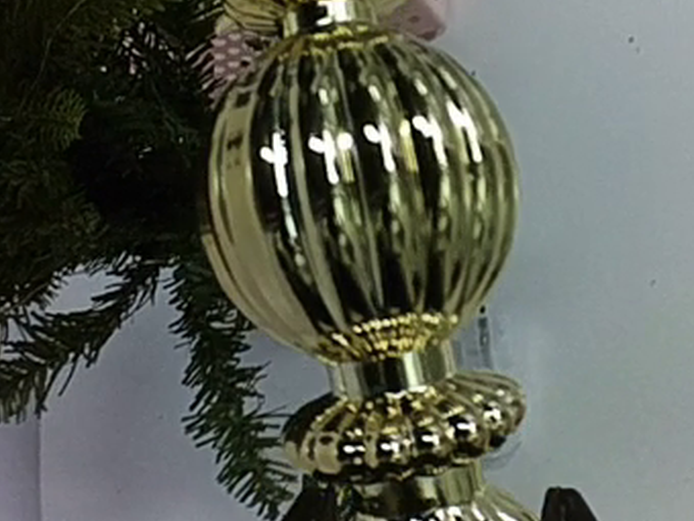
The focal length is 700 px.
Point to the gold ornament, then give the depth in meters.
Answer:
(362, 195), 0.068 meters

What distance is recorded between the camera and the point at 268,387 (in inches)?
18.58

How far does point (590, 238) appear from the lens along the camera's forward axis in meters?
0.37

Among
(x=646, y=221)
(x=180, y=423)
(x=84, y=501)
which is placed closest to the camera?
(x=646, y=221)

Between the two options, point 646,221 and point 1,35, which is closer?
point 1,35

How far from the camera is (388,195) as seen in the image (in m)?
0.07

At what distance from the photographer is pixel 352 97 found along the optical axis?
7.0 centimetres

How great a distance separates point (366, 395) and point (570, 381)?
31.2 cm

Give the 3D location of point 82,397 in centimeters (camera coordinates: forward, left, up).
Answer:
(58.3, 23.4, -12.4)

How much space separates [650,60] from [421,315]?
364mm

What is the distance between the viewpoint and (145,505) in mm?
513

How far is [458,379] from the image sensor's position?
0.08 metres

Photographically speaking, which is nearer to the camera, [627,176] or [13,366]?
[13,366]

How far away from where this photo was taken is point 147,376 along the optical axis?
542 millimetres

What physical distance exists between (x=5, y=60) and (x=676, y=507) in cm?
35.0

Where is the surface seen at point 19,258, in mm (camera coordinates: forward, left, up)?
(200, 101, -2)

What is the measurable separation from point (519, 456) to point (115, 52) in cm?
28.9

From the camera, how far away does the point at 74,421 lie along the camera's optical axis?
582mm
